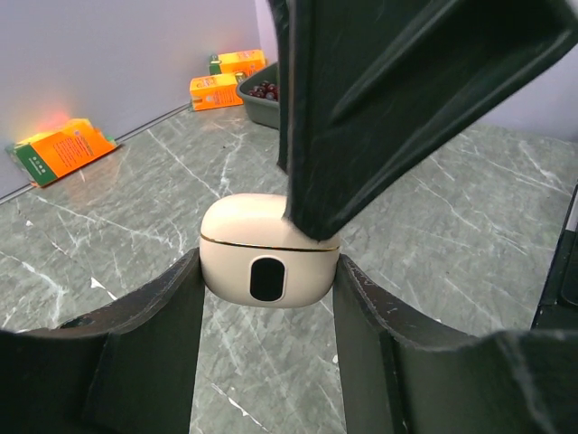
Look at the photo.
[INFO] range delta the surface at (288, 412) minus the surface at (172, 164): -31.1 cm
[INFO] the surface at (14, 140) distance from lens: 59.2 cm
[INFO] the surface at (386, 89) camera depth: 8.9 cm
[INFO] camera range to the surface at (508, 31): 8.2 cm
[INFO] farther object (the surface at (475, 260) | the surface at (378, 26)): the surface at (475, 260)
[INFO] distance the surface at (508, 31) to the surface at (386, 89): 2.9 cm
